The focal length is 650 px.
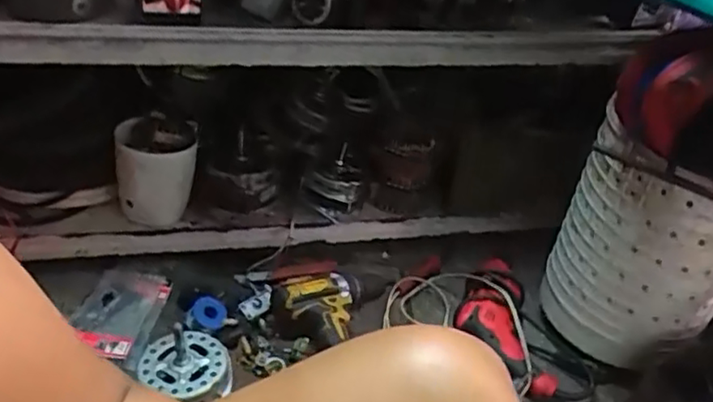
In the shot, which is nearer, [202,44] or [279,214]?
[202,44]

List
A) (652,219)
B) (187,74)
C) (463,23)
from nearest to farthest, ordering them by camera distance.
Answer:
(652,219)
(463,23)
(187,74)

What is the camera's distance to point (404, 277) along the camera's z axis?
1115 millimetres

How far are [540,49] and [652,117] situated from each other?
1.106 feet

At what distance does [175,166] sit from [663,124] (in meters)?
0.698

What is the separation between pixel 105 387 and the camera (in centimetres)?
30.1

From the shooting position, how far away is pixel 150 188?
3.306 feet

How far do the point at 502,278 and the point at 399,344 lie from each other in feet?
2.294

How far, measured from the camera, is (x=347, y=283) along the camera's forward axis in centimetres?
103.0

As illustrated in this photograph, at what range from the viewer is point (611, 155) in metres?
0.818

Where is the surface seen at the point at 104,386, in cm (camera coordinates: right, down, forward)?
(-11.7, 8.6, 30.1)

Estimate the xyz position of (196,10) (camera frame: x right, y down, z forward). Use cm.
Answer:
(-21.8, -25.9, 87.9)

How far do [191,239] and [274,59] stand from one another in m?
0.355

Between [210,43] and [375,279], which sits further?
[375,279]

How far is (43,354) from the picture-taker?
0.890ft

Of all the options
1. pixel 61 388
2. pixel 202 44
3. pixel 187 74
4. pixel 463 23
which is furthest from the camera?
pixel 187 74

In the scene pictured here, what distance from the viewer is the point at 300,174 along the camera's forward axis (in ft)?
3.648

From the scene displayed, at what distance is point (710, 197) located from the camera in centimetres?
78.8

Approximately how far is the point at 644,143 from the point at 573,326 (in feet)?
1.156

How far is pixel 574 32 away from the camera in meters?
1.062

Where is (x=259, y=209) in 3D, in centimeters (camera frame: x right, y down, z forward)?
(-16.4, 1.4, 109.3)

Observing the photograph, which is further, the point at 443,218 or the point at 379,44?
the point at 443,218

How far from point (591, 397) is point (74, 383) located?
86.2 cm
